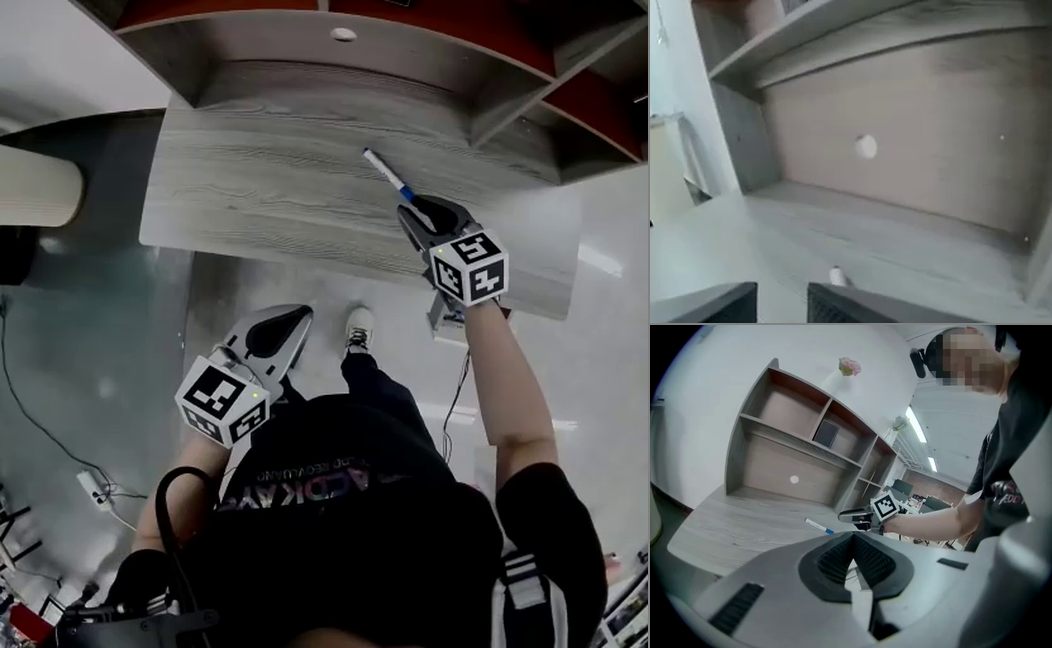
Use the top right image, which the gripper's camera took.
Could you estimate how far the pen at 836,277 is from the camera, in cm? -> 24.3
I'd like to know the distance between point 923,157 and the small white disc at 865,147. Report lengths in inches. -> 4.2
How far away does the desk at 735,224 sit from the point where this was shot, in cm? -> 38.9
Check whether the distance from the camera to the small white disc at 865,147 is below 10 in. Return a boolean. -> False
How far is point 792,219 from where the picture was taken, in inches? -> 15.4
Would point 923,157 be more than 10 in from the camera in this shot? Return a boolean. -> True
